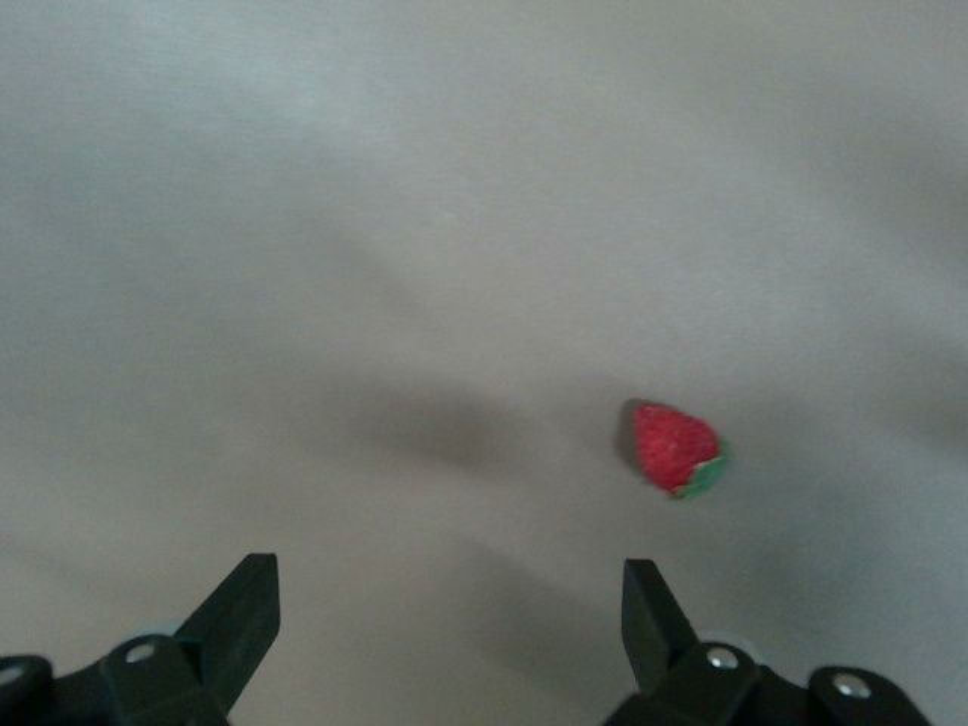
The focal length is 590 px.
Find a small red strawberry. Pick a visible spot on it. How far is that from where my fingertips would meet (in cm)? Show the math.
Where the fingertips would meet: at (451, 590), depth ≈ 16.4 cm
Small red strawberry: at (681, 452), depth ≈ 21.3 cm
Forward = object depth - fingertip depth = 21.3 - 16.4 = 4.9 cm
Right of the fingertips ≈ 8.0 cm
Down from the fingertips ≈ -3.2 cm
Total distance = √(forward² + right² + down²) = √(4.9² + 8.0² + (-3.2)²) = 9.9 cm
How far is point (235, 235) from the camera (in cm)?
21.6
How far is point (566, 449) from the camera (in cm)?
23.0
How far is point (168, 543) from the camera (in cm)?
23.9
